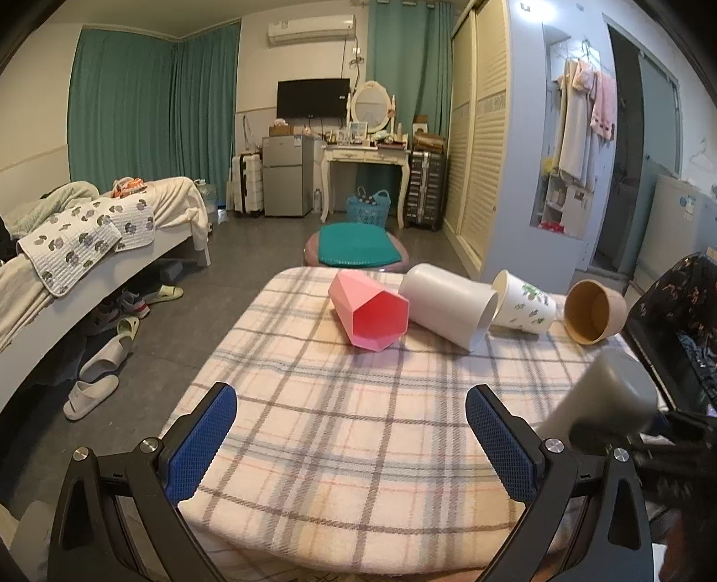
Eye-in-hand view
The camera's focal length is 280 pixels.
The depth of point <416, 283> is 0.31 m.
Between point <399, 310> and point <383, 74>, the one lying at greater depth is point <383, 74>.
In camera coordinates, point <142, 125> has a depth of 2.04 m.
